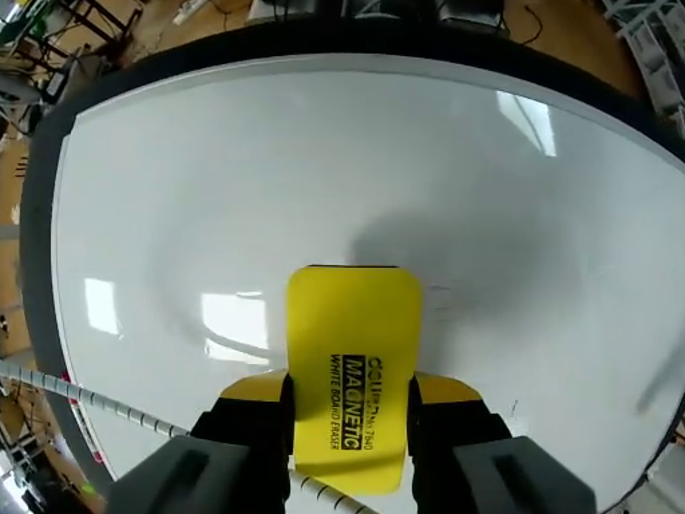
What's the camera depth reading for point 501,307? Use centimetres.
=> Around 16 centimetres.
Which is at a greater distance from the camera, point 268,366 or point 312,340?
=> Point 268,366, it's more distant.
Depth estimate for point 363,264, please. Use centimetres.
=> Roughly 16 centimetres from the viewpoint.
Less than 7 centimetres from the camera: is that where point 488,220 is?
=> No
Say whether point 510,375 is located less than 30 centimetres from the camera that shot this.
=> Yes
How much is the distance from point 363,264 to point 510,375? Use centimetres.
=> 13 centimetres or so.
